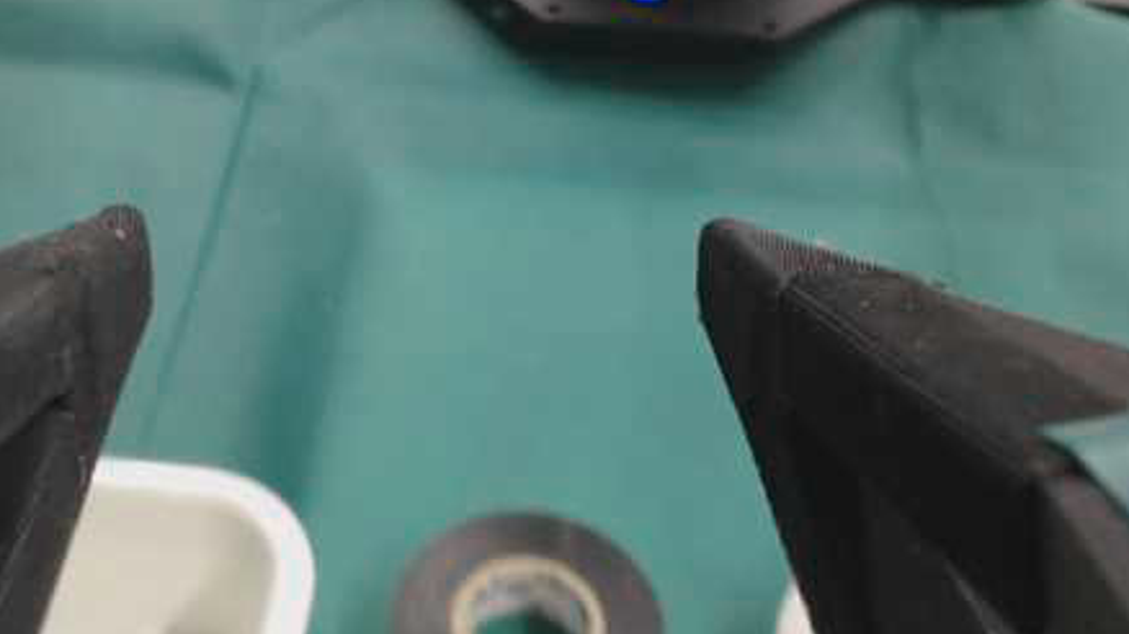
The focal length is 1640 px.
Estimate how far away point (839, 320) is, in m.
0.12
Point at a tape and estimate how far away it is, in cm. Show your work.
Position in the image: (493, 568)
Edges: (393, 623), (661, 623)
Span in pixels = 661 - 393 = 268 px
Actual span ≈ 6.6 cm
Depth = focal length × actual span / span in pixels = 1640 × 6.6 / 268 = 40.4 cm
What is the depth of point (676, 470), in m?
0.47
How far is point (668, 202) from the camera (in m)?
0.55
